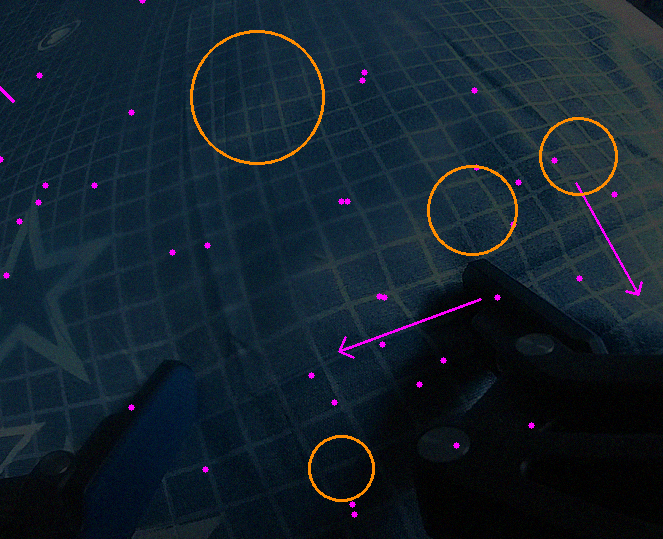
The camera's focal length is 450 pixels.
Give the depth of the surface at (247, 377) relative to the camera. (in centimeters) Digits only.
12.2
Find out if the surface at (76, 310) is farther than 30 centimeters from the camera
no
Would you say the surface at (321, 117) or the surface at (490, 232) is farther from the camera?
surface at (321, 117)
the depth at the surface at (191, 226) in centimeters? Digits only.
15.1
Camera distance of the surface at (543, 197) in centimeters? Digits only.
13.8
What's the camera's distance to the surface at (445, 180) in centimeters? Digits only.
14.8
